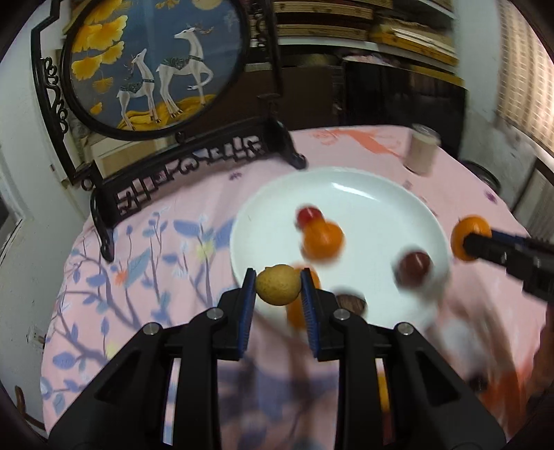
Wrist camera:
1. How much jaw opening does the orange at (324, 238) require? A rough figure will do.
Around 4 cm.
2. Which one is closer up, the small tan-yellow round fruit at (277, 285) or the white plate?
The small tan-yellow round fruit.
